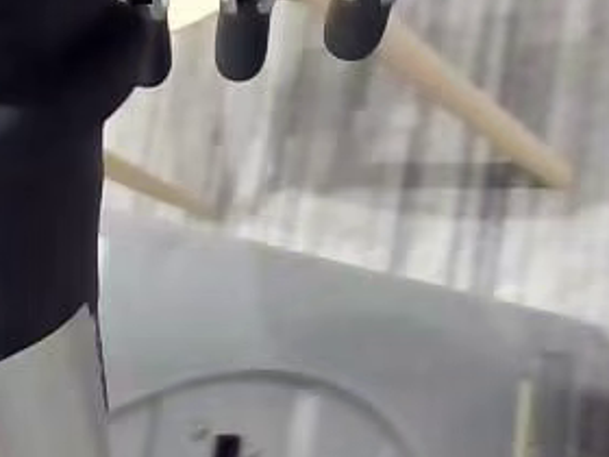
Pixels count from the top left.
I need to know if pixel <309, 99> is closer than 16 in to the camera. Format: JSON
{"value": false}
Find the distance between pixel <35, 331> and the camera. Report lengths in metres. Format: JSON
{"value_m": 0.060}
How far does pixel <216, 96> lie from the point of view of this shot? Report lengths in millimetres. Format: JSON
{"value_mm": 946}
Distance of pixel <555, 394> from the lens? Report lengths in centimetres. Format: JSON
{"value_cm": 58.8}
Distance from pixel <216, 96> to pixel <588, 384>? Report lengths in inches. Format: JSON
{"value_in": 22.6}
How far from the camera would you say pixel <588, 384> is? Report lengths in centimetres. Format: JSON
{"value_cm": 63.7}
